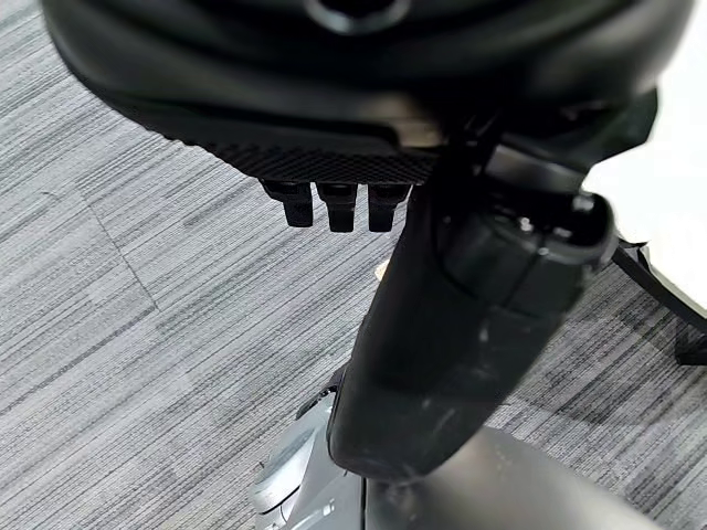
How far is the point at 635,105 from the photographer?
0.144 feet

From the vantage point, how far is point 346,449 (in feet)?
0.341

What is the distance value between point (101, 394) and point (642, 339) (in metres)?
0.980

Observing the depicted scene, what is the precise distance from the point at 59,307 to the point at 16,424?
0.694ft

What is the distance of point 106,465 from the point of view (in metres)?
0.565

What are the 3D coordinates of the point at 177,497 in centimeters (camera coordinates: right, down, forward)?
(-31.9, 37.2, 55.8)

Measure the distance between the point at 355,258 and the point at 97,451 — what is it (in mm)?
551

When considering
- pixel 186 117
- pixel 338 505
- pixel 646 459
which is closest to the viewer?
pixel 186 117

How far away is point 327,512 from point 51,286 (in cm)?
72.7

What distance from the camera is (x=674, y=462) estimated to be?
58.2 centimetres

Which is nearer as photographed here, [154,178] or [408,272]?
[408,272]

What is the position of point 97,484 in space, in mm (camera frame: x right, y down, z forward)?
(-455, 354, 560)

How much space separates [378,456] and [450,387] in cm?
4.1

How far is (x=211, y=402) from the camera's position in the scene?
1.923ft

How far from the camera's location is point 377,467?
100 mm

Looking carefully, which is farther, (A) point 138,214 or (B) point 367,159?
(A) point 138,214

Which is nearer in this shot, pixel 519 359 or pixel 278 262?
pixel 519 359

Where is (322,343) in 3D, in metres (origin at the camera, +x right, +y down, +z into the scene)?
(-0.085, 0.125, 0.607)

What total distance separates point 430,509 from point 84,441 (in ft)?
2.339

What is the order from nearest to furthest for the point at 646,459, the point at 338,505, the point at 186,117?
the point at 186,117 < the point at 338,505 < the point at 646,459

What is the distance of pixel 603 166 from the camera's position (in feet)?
0.932

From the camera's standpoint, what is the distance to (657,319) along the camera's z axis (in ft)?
2.077

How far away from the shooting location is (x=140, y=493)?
1.832ft
